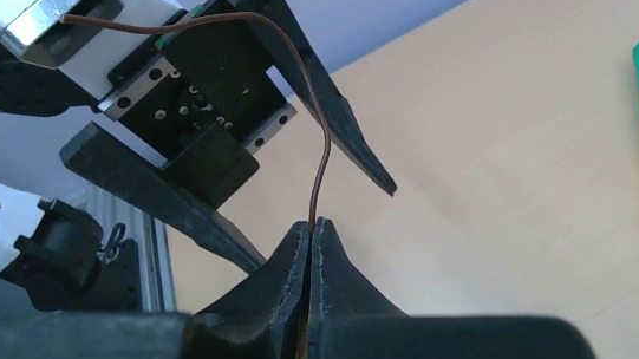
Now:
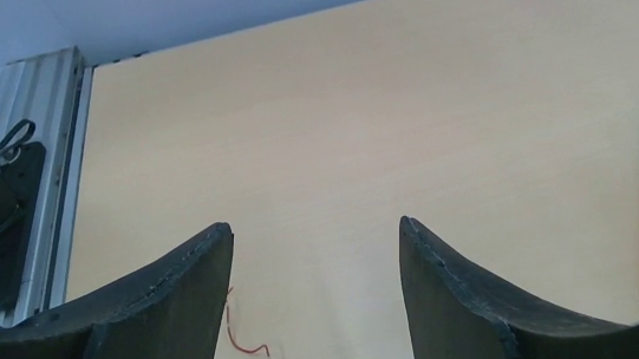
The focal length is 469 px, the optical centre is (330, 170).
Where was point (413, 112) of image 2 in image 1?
[427, 138]
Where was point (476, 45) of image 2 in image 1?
[467, 68]
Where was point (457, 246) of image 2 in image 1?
[488, 237]
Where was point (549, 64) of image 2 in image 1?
[533, 68]
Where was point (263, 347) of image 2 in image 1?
hidden
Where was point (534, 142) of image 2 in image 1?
[534, 136]
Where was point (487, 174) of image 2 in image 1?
[500, 172]
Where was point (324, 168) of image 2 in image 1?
[364, 202]
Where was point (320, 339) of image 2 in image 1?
hidden
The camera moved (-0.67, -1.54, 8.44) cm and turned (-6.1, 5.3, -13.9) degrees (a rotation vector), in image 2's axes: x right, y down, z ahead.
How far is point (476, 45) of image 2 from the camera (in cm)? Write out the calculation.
In image 1: (467, 68)
Lens distortion: small
Without the rotation = (467, 68) rotated by (6.1, -5.3, 13.9) degrees = (451, 49)
Disparity in x = 451 - 476 = -25 px
Pixels from centre = 451 - 330 = 121 px
Depth = (focal length × move right - pixels from centre × move ahead) / disparity = (469 × (-0.67) - 121 × 8.44) / (-25) = (-314.23 - 1021.24) / (-25) = -1335.47 / (-25) = 53.4 cm
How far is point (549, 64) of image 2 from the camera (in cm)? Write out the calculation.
In image 1: (533, 68)
Lens distortion: small
Without the rotation = (533, 68) rotated by (6.1, -5.3, 13.9) degrees = (512, 66)
Disparity in x = 512 - 549 = -37 px
Pixels from centre = 512 - 330 = 182 px
Depth = (focal length × move right - pixels from centre × move ahead) / disparity = (469 × (-0.67) - 182 × 8.44) / (-37) = (-314.23 - 1536.08) / (-37) = -1850.31 / (-37) = 50.0 cm
